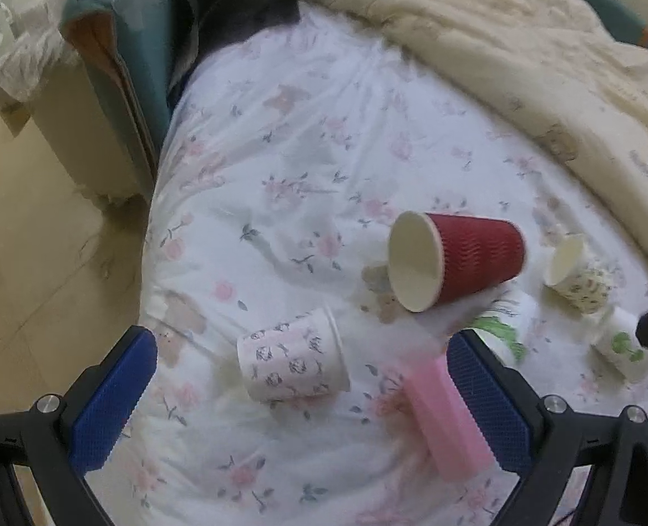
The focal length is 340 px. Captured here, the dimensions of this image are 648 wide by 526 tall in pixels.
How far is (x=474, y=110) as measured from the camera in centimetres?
46.1

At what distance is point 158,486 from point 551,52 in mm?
906

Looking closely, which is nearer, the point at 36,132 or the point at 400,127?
the point at 400,127

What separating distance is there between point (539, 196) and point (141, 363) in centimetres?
47.5

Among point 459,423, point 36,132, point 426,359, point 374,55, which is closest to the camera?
point 459,423

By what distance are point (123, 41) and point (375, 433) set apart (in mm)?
440

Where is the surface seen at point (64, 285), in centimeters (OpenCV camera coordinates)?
(-73.7, 8.3, 77.3)

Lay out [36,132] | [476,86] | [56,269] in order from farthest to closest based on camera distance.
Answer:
[36,132]
[56,269]
[476,86]

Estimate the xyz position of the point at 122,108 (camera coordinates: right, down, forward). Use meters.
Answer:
(-0.233, -0.176, 0.318)

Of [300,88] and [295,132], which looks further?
[300,88]

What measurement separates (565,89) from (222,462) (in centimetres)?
64.3

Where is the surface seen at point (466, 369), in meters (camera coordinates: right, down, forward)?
(0.044, 0.034, 0.096)

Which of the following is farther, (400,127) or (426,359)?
(400,127)

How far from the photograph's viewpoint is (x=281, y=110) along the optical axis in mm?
403

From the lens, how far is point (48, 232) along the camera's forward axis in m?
0.843

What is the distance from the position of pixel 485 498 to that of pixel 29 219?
1377 mm

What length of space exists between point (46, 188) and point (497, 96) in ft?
4.491

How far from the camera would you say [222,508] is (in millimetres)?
205

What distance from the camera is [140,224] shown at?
0.866 m

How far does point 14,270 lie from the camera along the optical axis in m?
0.770

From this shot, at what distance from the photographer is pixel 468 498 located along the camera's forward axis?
0.228 m

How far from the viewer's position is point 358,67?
0.478m

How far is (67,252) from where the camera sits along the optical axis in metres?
0.817
